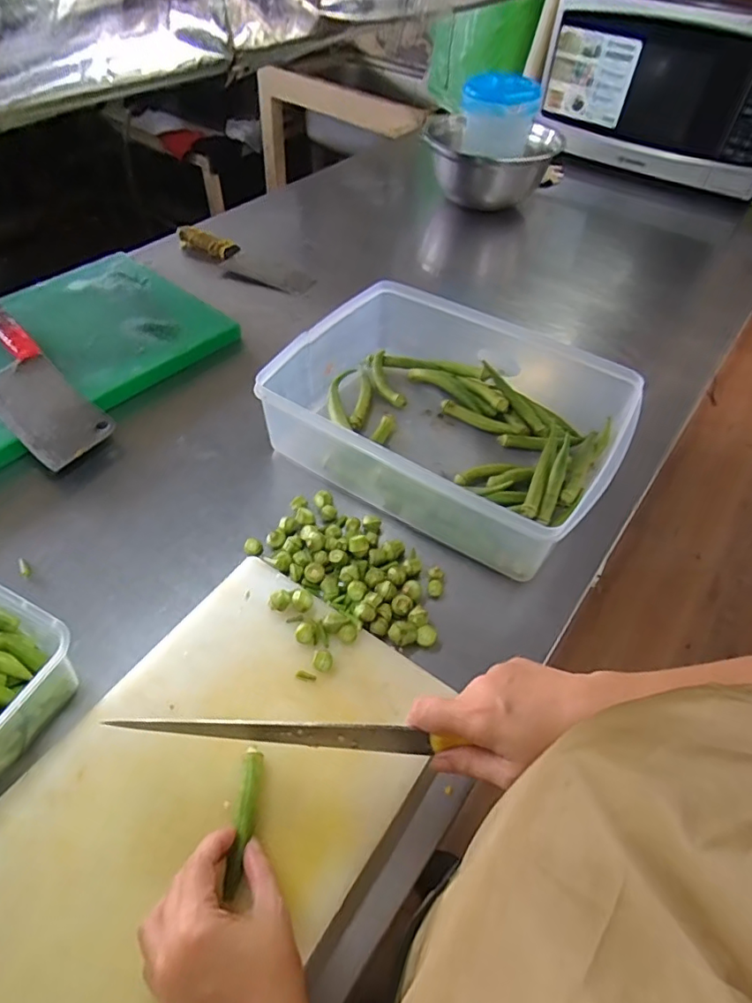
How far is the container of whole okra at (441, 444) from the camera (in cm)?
64.3
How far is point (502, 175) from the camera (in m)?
1.05
